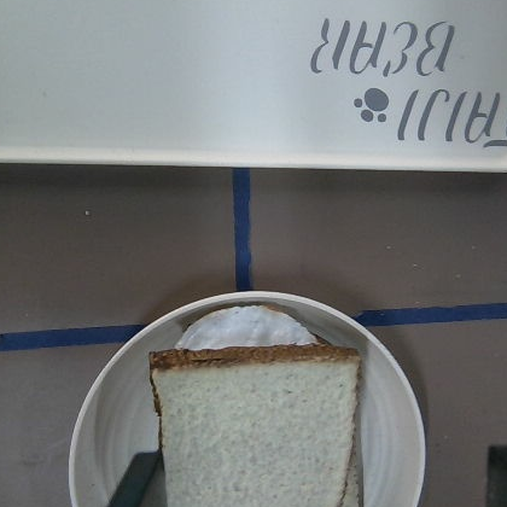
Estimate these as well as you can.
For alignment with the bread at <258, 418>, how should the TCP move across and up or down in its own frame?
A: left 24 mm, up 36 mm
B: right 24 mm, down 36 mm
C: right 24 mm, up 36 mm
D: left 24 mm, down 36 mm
D
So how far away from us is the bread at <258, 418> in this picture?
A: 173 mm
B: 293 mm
B
